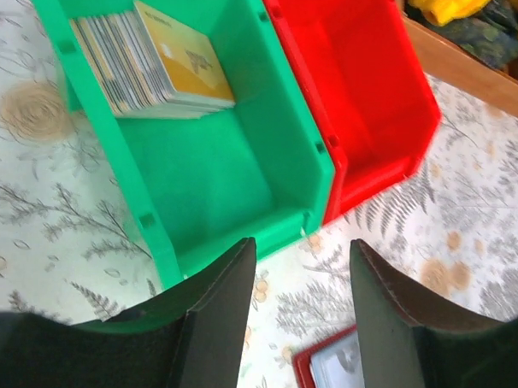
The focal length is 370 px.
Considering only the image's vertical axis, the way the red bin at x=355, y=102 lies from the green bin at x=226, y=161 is up.
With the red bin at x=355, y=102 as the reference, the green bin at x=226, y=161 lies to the left in the picture.
